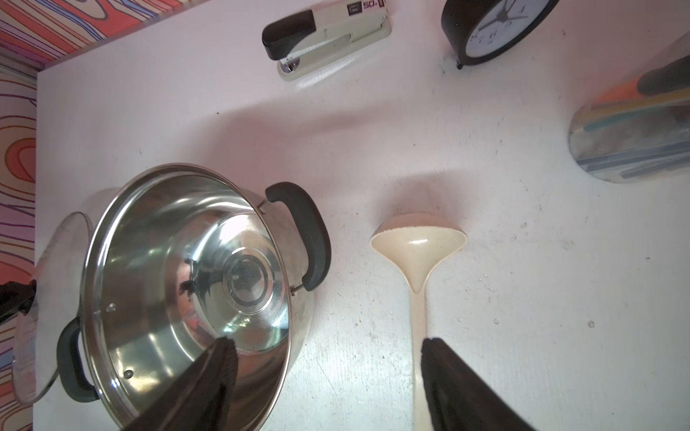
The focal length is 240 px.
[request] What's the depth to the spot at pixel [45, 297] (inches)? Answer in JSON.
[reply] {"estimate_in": 19.1}
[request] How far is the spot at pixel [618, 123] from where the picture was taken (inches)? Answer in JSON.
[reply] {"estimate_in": 7.5}
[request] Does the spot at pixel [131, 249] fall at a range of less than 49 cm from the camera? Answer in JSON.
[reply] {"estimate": true}
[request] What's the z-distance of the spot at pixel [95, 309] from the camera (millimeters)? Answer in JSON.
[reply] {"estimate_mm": 280}
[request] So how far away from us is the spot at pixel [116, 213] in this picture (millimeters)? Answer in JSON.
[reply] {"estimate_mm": 278}
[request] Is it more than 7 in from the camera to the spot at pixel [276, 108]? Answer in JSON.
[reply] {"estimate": true}
